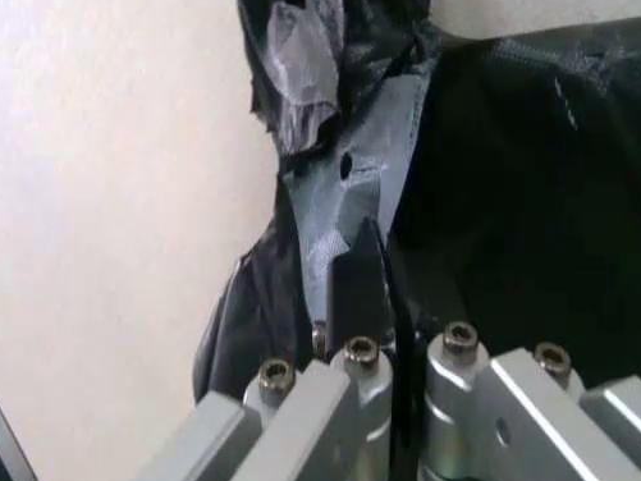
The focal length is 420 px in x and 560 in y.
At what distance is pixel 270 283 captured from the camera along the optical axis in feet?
0.53

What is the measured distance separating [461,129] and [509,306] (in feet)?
0.15

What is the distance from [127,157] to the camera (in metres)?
0.28

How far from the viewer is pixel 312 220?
0.14 metres

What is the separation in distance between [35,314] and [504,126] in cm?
45.1

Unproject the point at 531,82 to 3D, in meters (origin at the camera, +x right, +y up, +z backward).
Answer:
(0.060, 0.033, -0.114)

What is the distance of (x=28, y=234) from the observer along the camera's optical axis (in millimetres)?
377

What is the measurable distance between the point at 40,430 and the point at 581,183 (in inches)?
22.58

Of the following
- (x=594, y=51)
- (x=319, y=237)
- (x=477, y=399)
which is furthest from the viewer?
(x=319, y=237)

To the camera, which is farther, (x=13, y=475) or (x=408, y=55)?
(x=13, y=475)

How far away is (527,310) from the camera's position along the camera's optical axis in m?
0.13

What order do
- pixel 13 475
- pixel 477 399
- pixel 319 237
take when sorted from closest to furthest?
pixel 477 399, pixel 319 237, pixel 13 475

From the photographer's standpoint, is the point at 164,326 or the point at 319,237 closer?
the point at 319,237

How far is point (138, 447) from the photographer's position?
381 millimetres

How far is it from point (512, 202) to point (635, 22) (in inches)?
1.81

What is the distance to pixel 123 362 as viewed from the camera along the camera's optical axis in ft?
1.15

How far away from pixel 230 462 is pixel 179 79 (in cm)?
19.8

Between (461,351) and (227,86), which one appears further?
(227,86)

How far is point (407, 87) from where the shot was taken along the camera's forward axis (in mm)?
122

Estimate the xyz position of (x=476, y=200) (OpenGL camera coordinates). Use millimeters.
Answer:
(49, 9, -127)

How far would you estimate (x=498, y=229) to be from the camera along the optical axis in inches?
4.97

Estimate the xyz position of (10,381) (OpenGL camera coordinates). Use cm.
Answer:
(-36.0, -12.3, -49.5)

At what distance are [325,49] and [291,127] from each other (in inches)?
0.90
